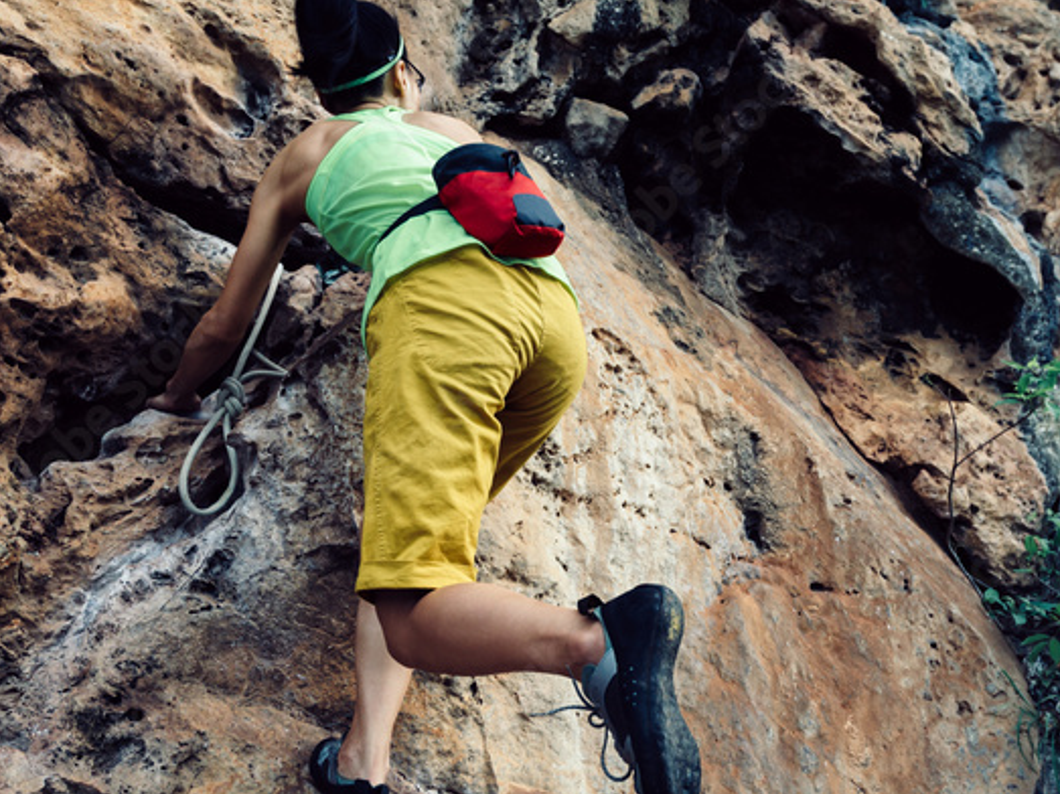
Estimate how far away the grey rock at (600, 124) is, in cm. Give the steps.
Edges: (566, 111), (625, 131)
True size ~ 22.7 cm
Size in the image = sqrt((625 - 566)**2 + (131 - 111)**2) = 62 px
Focal length ~ 1110 px
Depth = focal length * true size / size in the image = 1110 * 22.7 / 62 = 406.4 cm
